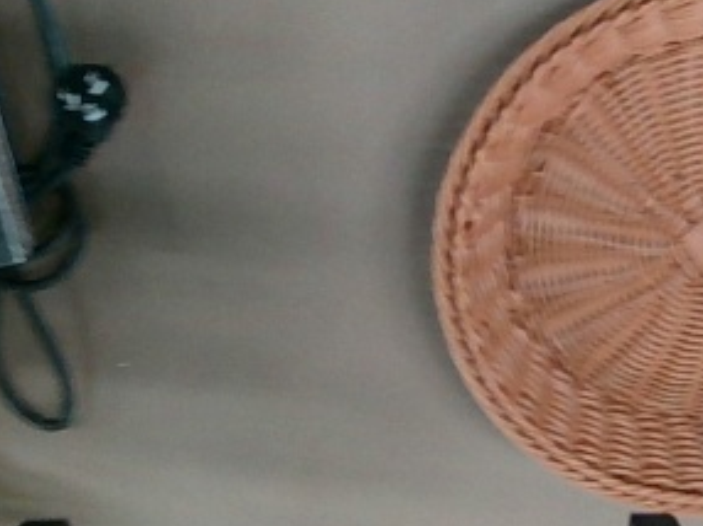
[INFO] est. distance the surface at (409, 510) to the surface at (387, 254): 17.3 centimeters
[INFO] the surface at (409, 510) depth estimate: 60.8 centimeters
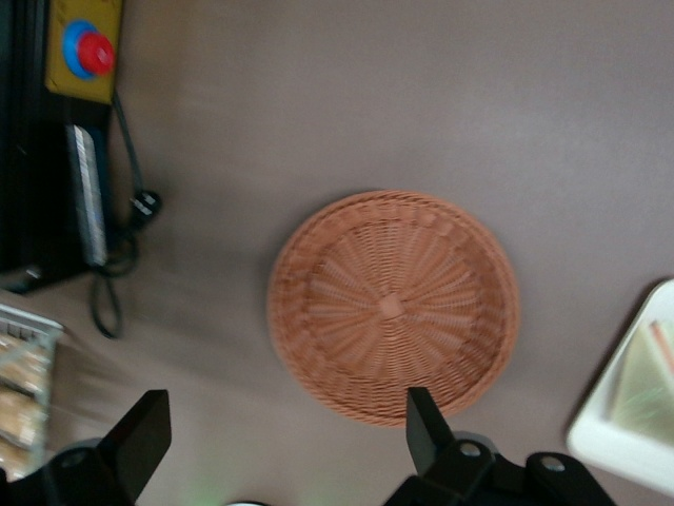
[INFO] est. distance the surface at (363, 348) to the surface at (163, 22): 47.3 centimeters
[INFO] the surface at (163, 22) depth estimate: 49.0 centimeters
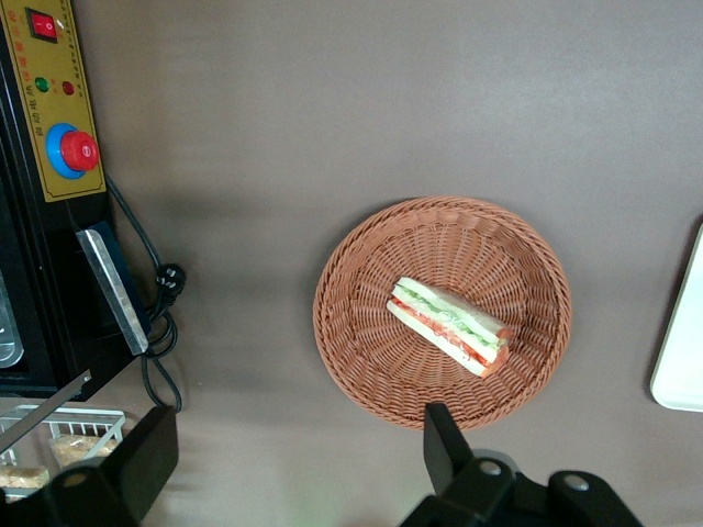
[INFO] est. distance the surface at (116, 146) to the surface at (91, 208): 8.2 centimeters
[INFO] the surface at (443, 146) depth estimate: 48.3 centimeters
